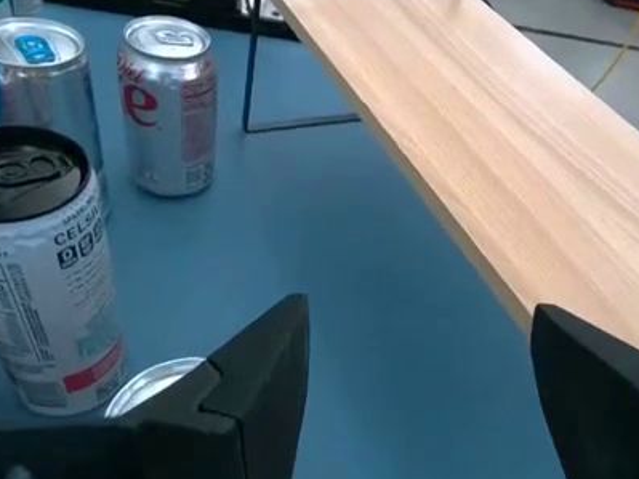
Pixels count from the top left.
Does pixel (333, 55) sit beyond the 30 in mark from the camera? -> No
The shelf near (550, 159) closer than 4.9 in to the lens? -> No
How far into the scene is pixel (542, 172), counting from the camera? Measure in inches. -> 11.5
I want to know how far pixel (154, 178) is from the camera. Measure in inches. -> 16.3
